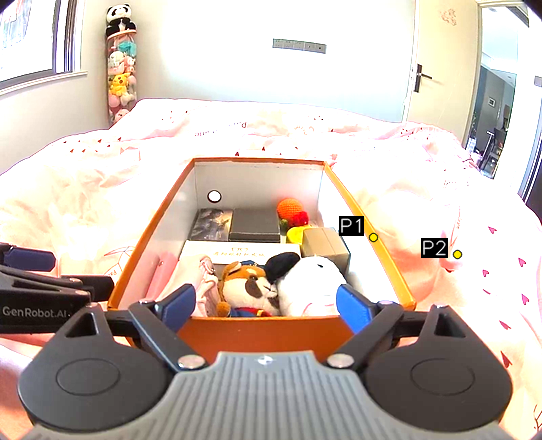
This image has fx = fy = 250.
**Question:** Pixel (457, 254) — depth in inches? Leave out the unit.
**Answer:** 10.7

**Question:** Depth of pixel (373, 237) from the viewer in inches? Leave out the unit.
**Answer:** 9.0

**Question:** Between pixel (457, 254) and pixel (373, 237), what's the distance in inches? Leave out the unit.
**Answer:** 6.5

